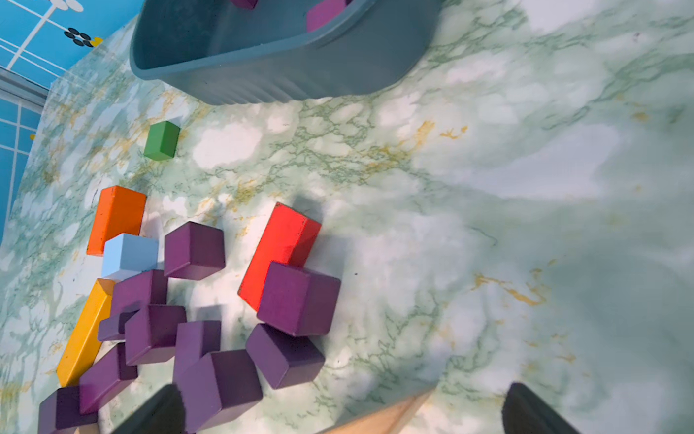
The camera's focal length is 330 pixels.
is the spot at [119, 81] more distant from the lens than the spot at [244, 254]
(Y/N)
Y
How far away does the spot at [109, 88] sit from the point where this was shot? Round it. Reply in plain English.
Measured from the camera, the spot at [109, 88] is 43 cm away.
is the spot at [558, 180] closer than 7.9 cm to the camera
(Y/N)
N
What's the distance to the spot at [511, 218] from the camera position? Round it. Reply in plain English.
The camera is separated from the spot at [511, 218] by 15 cm.
